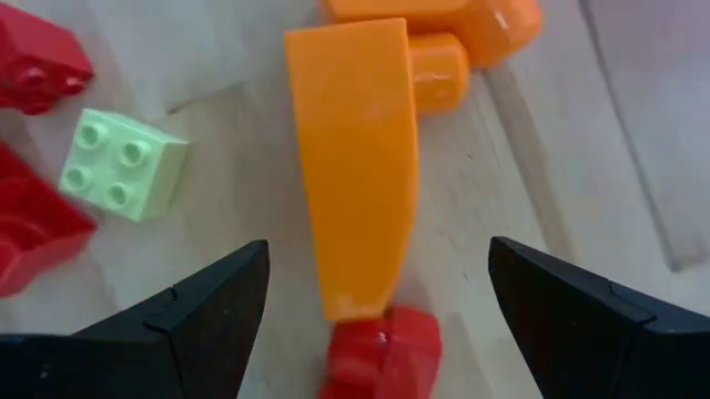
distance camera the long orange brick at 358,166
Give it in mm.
115
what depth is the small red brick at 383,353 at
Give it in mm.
127
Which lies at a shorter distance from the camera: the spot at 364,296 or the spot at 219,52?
spot at 364,296
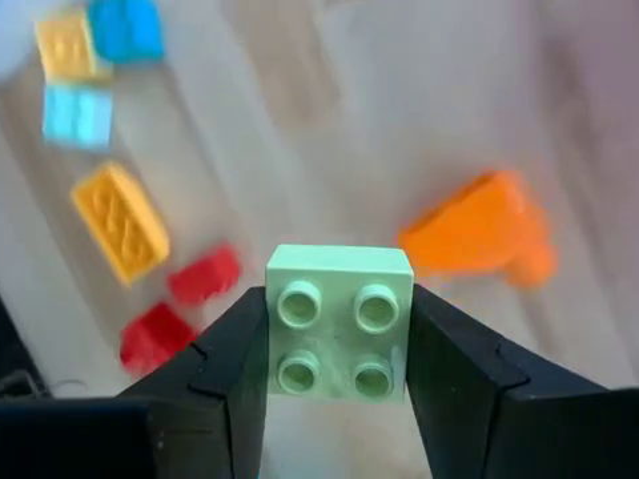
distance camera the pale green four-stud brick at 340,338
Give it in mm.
96
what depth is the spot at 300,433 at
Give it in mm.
278
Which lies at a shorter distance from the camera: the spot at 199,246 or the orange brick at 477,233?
orange brick at 477,233
